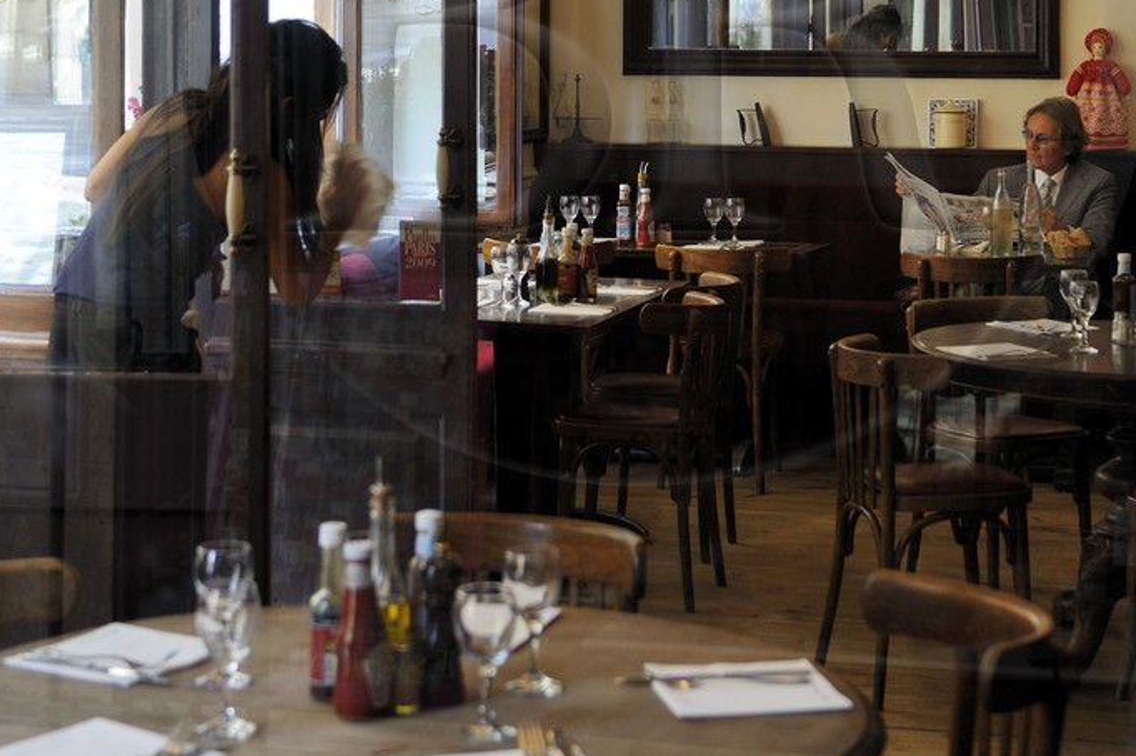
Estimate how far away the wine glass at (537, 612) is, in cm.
290.0
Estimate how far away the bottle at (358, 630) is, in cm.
284.5
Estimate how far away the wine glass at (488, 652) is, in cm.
277.9
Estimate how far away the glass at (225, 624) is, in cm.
292.5
